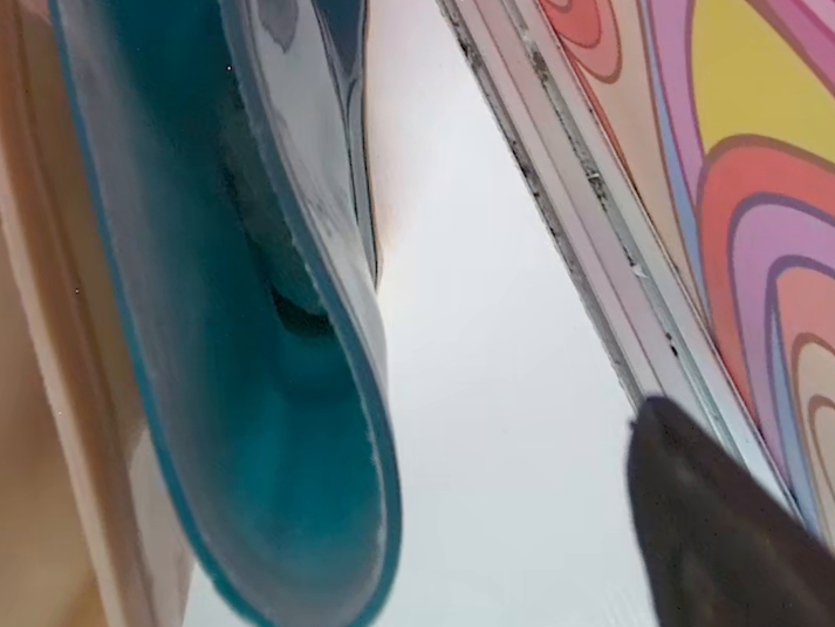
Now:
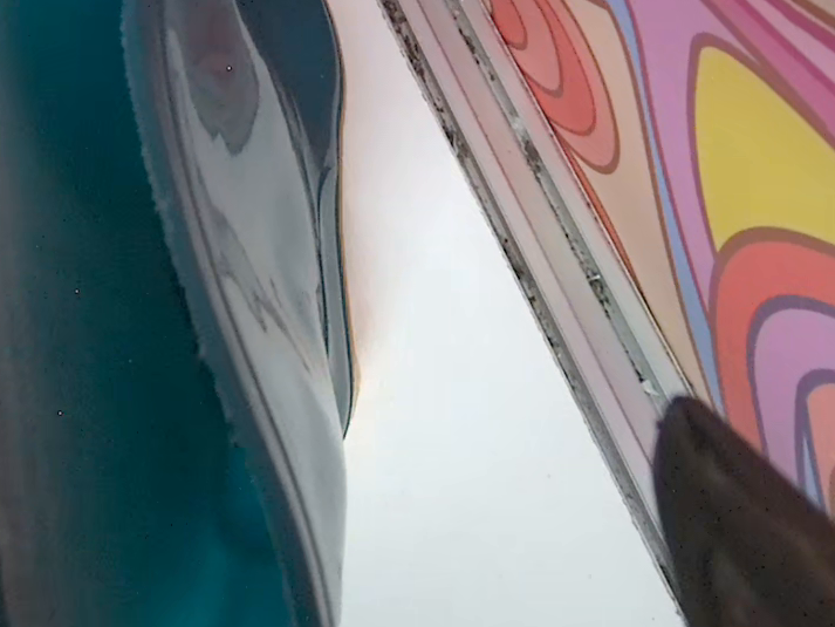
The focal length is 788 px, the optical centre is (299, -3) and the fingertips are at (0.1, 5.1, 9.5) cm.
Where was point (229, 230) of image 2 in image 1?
[293, 147]
